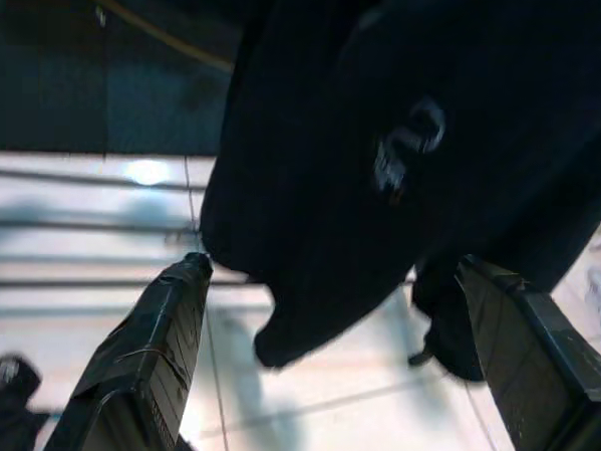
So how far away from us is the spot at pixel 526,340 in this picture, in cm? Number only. 7.6
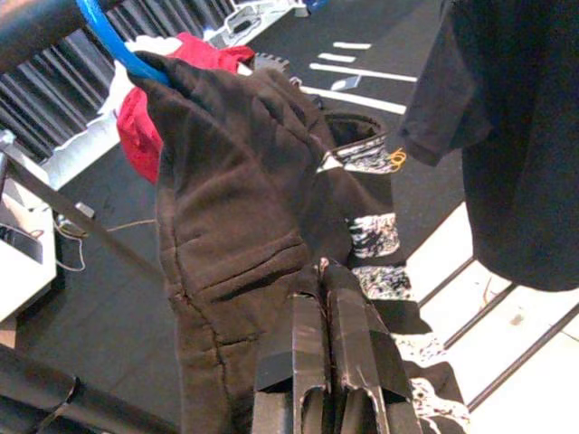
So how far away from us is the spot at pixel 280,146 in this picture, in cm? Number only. 15.8
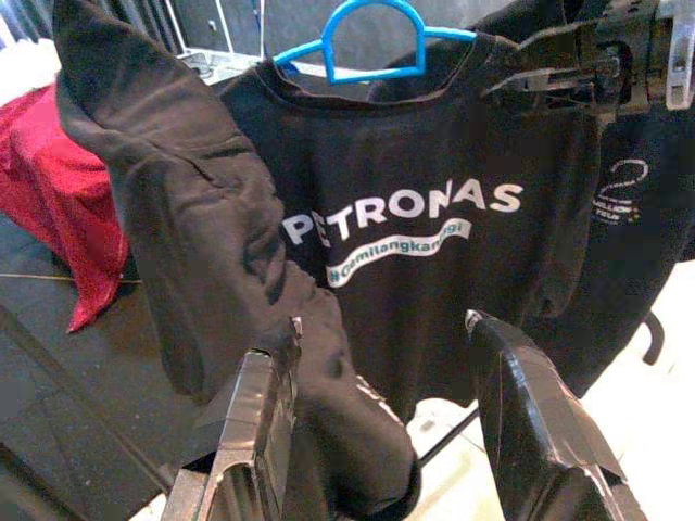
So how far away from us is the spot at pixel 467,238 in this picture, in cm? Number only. 44.0
